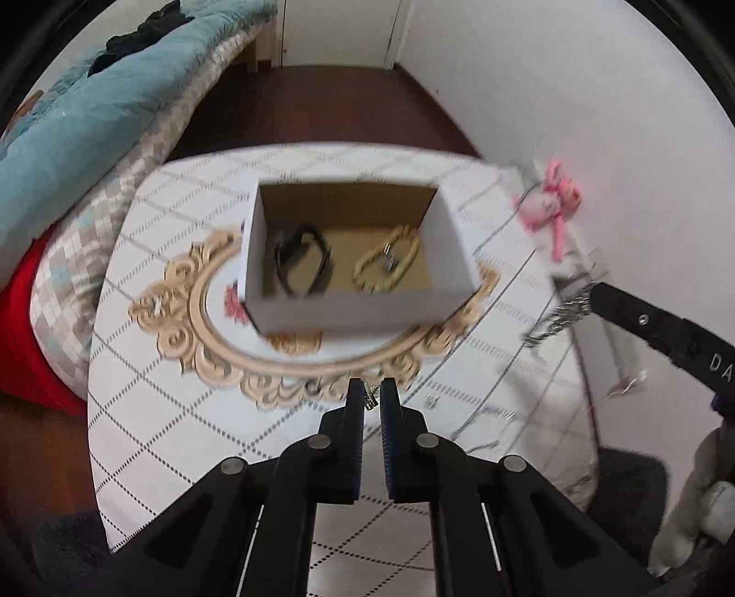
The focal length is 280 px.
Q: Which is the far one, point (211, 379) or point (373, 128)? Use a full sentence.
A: Of point (211, 379) and point (373, 128), the camera is farther from point (373, 128).
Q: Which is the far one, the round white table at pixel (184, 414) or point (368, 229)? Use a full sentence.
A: Of the round white table at pixel (184, 414) and point (368, 229), the camera is farther from point (368, 229).
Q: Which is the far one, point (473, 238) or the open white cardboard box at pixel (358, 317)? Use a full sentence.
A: Of point (473, 238) and the open white cardboard box at pixel (358, 317), the camera is farther from point (473, 238).
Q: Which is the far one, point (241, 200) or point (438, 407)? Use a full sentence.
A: Of point (241, 200) and point (438, 407), the camera is farther from point (241, 200).
